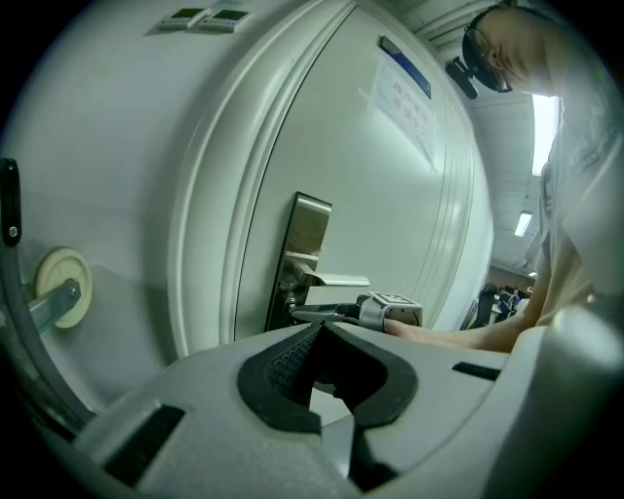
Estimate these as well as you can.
How far does the camera sit from the plate seen at (300, 256)? 25.8 cm
Give me the depth of pixel (219, 308). 22.1 cm
How far does the plate seen at (300, 256) sit from pixel (195, 298)? 18.9 cm
Please determine how far apart pixel (232, 302) and pixel (286, 147) are. 28.1 cm
Is it more than 51 cm from the camera to pixel (286, 147)? No
Am I right that pixel (195, 298) is closer to the camera than pixel (416, 169), or not? Yes
Which is farther away in this picture, pixel (232, 302) or pixel (182, 189)? Pixel (232, 302)
How far back from the lens is pixel (366, 297)? 20.3 cm
